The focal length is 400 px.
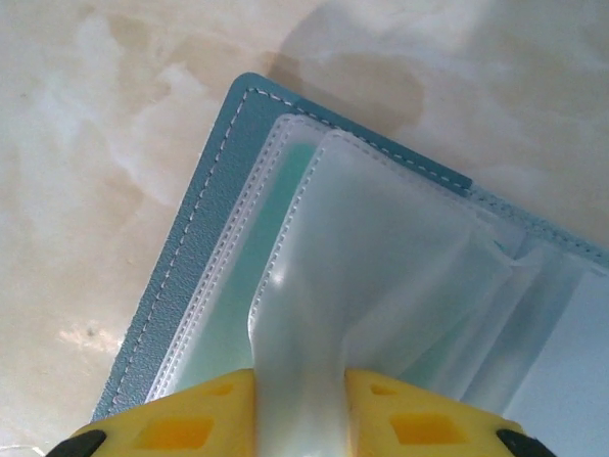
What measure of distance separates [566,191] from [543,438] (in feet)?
0.198

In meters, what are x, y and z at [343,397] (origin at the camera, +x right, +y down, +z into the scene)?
(0.009, 0.039, 0.092)

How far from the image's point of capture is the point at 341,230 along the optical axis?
0.094 m

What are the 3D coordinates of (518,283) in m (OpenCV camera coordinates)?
(0.052, 0.013, 0.097)

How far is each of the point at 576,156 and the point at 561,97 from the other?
1.5 centimetres

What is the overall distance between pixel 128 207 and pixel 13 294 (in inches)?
1.49

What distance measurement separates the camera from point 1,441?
0.104m

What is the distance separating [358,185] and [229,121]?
34 mm

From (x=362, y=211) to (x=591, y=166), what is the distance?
58mm

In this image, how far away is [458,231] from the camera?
0.310 feet

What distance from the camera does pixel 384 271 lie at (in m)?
0.094

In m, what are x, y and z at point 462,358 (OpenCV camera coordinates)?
(0.039, 0.032, 0.097)

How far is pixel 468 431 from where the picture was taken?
0.063 metres

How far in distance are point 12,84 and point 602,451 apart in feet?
0.549

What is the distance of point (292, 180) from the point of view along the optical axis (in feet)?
0.312

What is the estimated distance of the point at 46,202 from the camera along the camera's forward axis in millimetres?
98

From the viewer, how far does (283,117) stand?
0.095 m

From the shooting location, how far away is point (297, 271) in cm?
9.5
